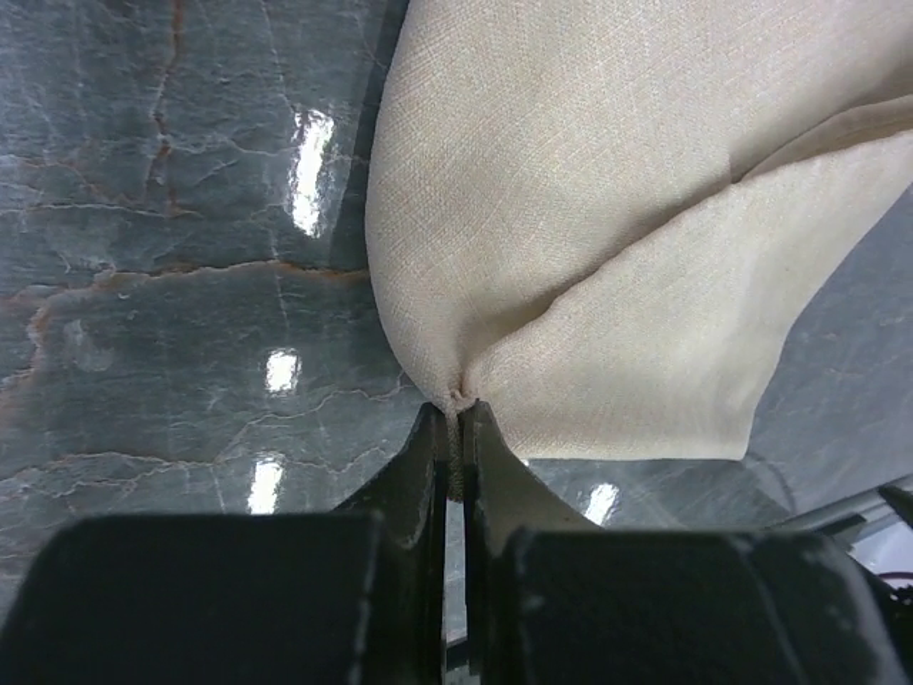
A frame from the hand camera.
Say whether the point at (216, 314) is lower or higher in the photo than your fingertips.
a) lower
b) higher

b

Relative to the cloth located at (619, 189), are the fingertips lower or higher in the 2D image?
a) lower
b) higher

a

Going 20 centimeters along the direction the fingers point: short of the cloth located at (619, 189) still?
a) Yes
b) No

b

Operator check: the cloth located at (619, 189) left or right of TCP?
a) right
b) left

a

